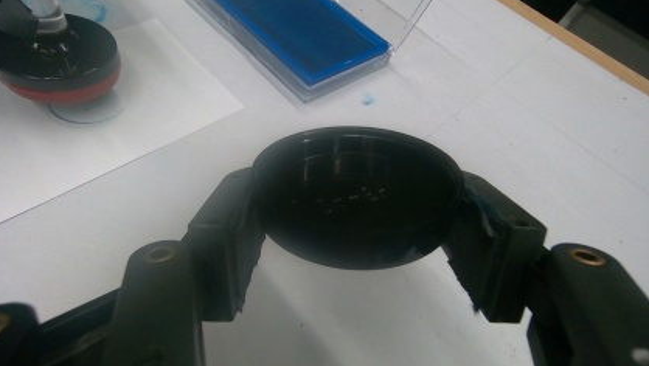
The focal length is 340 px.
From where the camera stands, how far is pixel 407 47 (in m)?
0.29

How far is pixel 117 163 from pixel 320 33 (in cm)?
15.9

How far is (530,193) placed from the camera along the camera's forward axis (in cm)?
22.1

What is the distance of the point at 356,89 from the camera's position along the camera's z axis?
239 millimetres

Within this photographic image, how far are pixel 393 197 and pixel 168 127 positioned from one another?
0.474ft

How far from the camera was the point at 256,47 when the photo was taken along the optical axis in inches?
8.94

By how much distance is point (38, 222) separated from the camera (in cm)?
14.2

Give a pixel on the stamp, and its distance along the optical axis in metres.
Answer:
(56, 62), 0.144 metres

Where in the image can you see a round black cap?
(354, 189)

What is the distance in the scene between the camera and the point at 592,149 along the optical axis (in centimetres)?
26.3

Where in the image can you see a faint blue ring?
[79, 117]

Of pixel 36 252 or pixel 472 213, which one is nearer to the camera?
pixel 472 213

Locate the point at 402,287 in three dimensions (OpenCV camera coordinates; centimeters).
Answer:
(3.8, 5.1, 16.4)

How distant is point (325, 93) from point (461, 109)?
0.11m

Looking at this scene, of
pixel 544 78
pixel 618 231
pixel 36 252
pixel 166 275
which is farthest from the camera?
pixel 544 78

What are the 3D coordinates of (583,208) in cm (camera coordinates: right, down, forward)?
(17.2, 1.7, 22.3)

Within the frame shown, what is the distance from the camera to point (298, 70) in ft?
0.70

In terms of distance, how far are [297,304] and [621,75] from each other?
0.46m

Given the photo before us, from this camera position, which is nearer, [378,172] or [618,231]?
[378,172]

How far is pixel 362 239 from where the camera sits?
2.76 inches
